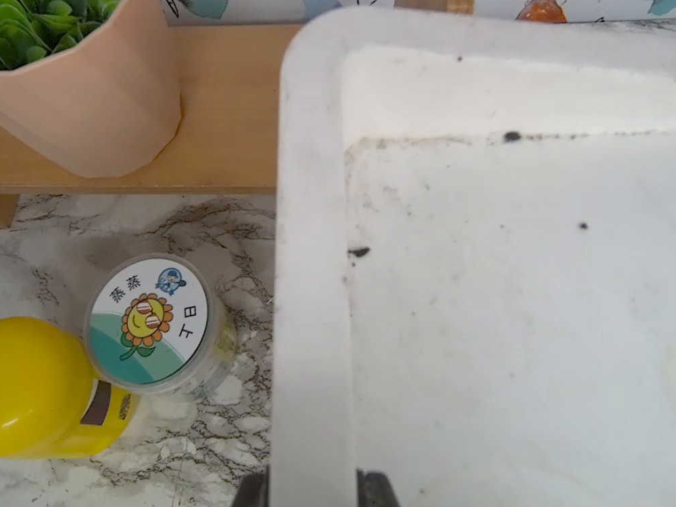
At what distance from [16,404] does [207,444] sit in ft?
0.445

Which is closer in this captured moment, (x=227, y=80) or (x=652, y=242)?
(x=652, y=242)

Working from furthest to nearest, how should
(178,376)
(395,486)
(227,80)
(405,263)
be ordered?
(227,80), (178,376), (405,263), (395,486)

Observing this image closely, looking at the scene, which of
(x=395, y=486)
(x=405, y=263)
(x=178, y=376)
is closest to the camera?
(x=395, y=486)

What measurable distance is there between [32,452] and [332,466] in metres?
0.246

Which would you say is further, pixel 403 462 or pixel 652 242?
pixel 652 242

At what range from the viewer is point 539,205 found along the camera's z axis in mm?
137

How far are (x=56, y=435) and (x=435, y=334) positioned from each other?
0.777 feet

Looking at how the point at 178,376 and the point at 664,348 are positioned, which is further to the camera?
the point at 178,376

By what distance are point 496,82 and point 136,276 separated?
241mm

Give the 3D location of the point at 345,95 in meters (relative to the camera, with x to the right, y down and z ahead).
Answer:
(0.001, -0.039, 0.118)

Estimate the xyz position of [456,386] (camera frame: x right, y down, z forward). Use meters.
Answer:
(0.029, 0.031, 0.117)

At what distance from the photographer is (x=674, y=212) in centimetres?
14.1

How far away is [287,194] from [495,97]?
71mm

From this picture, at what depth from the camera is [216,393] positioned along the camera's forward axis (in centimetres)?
34.3

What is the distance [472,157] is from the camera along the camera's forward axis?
0.141 metres

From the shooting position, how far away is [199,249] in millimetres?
377

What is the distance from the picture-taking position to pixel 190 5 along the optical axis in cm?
43.3

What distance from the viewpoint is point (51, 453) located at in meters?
0.268

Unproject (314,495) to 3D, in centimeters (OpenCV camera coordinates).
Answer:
(-0.4, 3.8, 7.9)

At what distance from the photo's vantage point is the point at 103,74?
0.227 metres

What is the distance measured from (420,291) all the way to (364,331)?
1.9 cm

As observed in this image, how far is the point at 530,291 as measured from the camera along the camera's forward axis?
0.129 m
